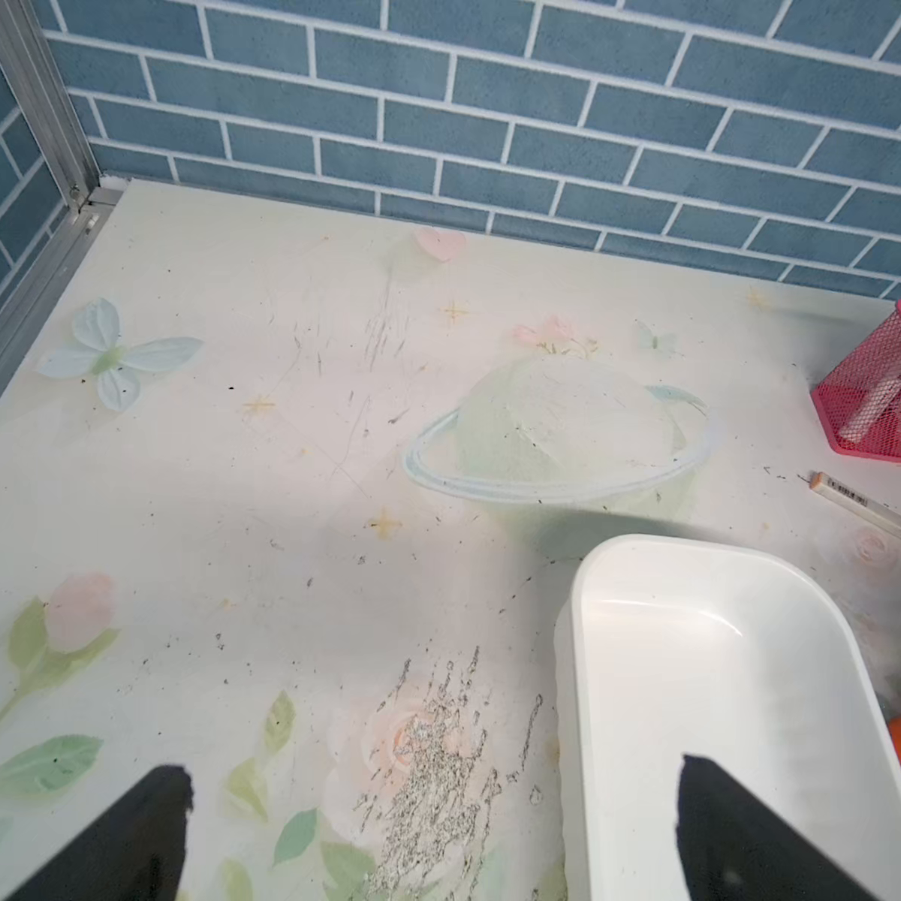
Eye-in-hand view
Operator: State the lateral offset of the box at pixel (699,663) with respect to the gripper tips. Roughly is fine.
Robot: Lining my fingers up with the box at pixel (699,663) takes a sideways move of 0.18m right.
Operator: The box at pixel (699,663) — how far ahead of the fingertips along the approach axis? Roughly is fine.
Robot: The approach depth from the fingertips to the box at pixel (699,663) is about 0.18m.
